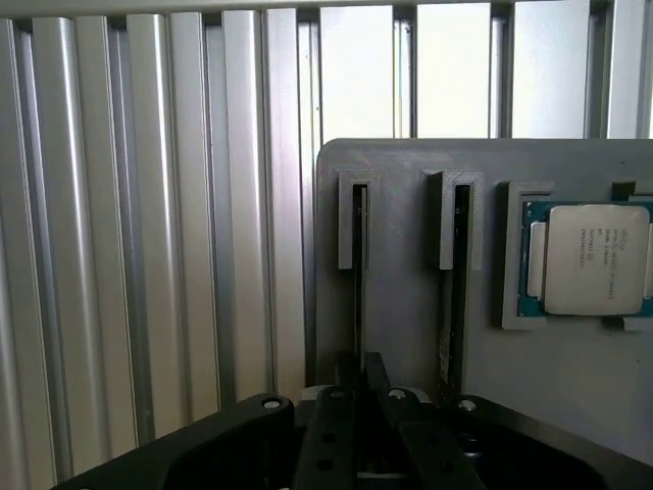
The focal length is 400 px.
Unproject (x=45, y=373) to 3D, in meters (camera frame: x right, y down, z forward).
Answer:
(-0.129, 0.057, 0.182)

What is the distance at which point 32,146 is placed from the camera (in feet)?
0.570

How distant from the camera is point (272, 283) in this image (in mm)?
175

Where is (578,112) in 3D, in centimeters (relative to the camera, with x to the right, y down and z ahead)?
(10.5, -5.7, 16.5)

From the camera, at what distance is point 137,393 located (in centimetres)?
18.3

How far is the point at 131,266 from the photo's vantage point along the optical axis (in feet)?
0.584

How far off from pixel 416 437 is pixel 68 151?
0.584ft

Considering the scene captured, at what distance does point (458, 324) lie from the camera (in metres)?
0.153

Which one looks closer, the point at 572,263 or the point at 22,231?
the point at 572,263

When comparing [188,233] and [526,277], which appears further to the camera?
[188,233]

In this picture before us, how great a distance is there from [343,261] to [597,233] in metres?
0.095

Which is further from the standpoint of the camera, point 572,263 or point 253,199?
point 253,199

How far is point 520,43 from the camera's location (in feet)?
0.535

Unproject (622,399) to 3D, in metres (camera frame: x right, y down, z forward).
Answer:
(0.126, 0.063, 0.168)

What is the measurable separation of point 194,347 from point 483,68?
0.172m

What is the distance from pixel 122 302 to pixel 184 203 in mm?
53

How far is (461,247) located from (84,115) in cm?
16.6

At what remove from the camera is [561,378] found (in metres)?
0.167

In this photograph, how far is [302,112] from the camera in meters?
0.169

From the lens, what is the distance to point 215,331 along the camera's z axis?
0.178 metres

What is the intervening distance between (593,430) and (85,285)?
0.230m
